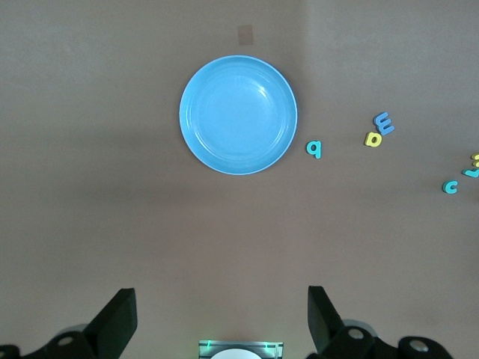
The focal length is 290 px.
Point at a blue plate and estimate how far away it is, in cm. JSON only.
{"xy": [238, 111], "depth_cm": 50.2}
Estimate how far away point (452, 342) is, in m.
0.66
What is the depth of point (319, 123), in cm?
51.1
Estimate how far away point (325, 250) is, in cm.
58.8
